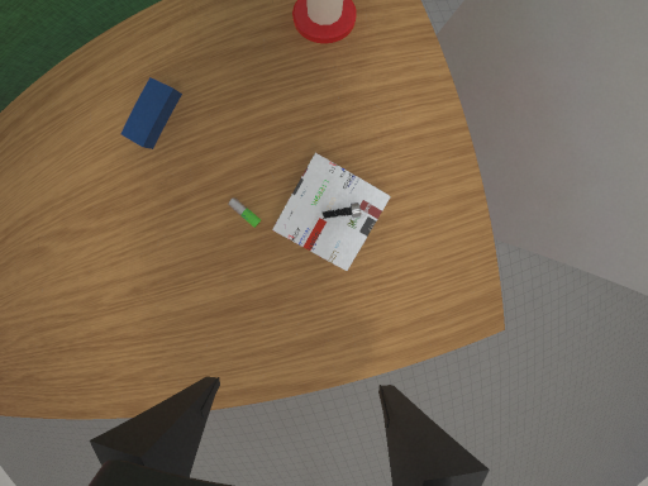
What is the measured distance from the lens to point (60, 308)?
466 mm

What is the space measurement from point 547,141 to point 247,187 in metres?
0.63

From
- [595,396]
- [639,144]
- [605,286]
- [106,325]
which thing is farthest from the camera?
[595,396]

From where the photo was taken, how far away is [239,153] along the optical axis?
1.399 feet

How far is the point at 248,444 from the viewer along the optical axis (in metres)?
1.53

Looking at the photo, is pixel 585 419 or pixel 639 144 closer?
pixel 639 144

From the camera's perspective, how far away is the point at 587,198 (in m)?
0.50

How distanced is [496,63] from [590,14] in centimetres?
34.5

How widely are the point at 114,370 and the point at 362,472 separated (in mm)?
1676

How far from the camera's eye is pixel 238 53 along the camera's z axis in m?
0.40

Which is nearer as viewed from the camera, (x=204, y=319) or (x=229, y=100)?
(x=229, y=100)

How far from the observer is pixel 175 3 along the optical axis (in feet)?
1.25

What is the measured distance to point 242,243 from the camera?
448 millimetres

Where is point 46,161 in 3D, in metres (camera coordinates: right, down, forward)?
(-0.498, -0.146, 0.419)

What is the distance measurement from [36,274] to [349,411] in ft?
4.83

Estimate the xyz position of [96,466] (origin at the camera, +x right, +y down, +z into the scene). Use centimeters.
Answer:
(-172.0, 169.2, 161.6)

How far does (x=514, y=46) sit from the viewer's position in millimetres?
549
